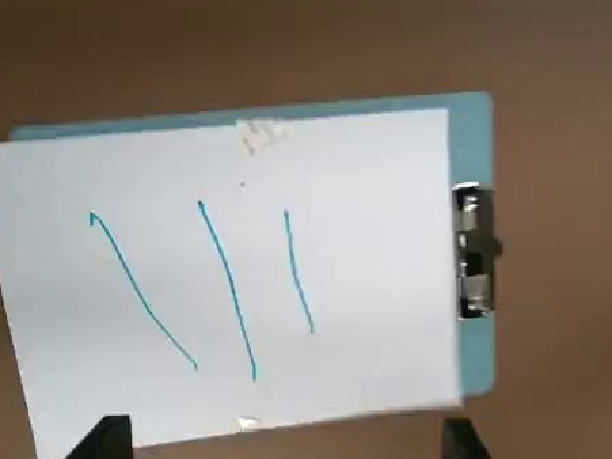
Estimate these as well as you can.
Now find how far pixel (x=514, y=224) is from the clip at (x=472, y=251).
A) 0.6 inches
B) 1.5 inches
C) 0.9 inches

B

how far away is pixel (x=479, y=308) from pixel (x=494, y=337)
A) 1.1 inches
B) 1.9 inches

A

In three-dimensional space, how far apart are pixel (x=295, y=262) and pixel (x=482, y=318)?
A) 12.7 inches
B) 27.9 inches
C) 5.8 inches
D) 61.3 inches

C

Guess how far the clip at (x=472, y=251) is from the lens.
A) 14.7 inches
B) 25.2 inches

A

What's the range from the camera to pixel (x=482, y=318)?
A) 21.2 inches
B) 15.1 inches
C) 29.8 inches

B

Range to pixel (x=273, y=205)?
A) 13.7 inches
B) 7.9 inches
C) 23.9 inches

A

